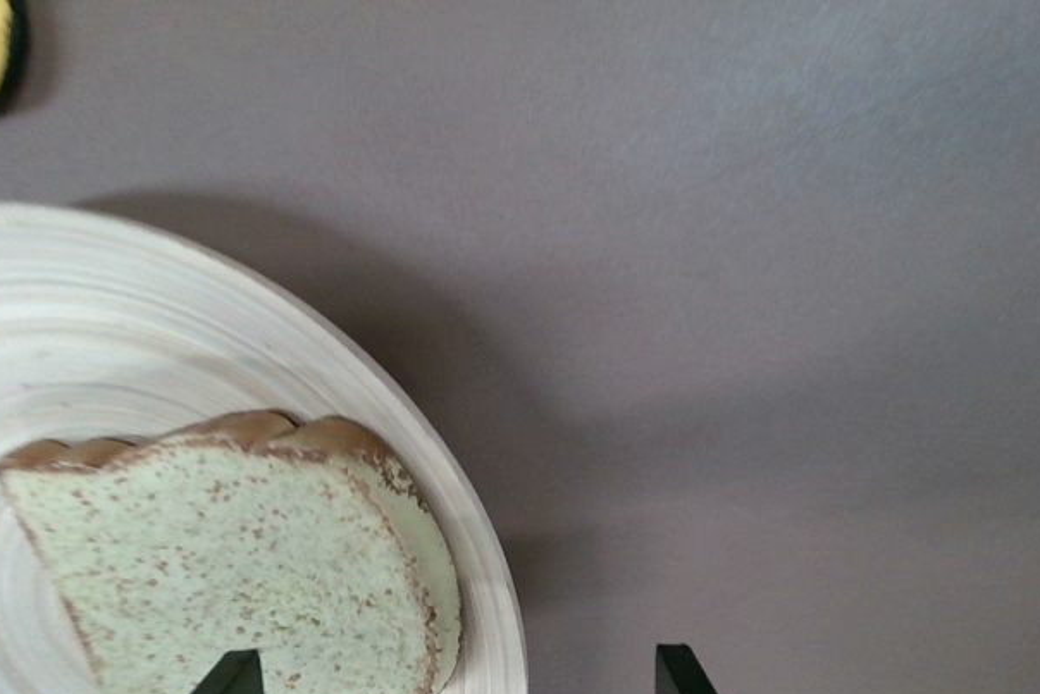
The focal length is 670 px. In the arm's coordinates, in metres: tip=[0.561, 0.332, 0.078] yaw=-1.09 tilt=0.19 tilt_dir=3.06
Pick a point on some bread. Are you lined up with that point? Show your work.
Bread: at (260, 532)
Going straight down, the gripper lands at: (480, 574)
Offset right in the picture ~ -0.067 m
Offset up in the picture ~ 0.014 m
Picture right, in the arm's axes = (cos(yaw), sin(yaw)) = (cos(-1.09), sin(-1.09)) = (0.462, -0.887)
Picture up, in the arm's axes = (-sin(yaw), cos(yaw)) = (0.887, 0.462)
Move = offset right * picture right + offset up * picture up = -0.067 * (0.462, -0.887) + 0.014 * (0.887, 0.462) = (-0.019, 0.066) m
New position = tip + move = (0.561, 0.332) + (-0.019, 0.066) = (0.542, 0.398) m
Distance to move = sqrt((-0.019)**2 + 0.066**2) = 0.069 m
Lined up (within 0.02 m)? 0.069 >= 0.02, so no
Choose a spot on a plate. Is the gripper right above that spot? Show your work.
Plate: at (95, 326)
Going straight down, the gripper lands at: (480, 574)
Offset right in the picture ~ -0.119 m
Offset up in the picture ~ 0.076 m
Picture right, in the arm's axes = (cos(yaw), sin(yaw)) = (cos(-1.09), sin(-1.09)) = (0.462, -0.887)
Picture up, in the arm's axes = (-sin(yaw), cos(yaw)) = (0.887, 0.462)
Move = offset right * picture right + offset up * picture up = -0.119 * (0.462, -0.887) + 0.076 * (0.887, 0.462) = (0.012, 0.141) m
New position = tip + move = (0.561, 0.332) + (0.012, 0.141) = (0.573, 0.473) m
Distance to move = sqrt(0.012**2 + 0.141**2) = 0.142 m
Lined up (within 0.02 m)? 0.142 >= 0.02, so no
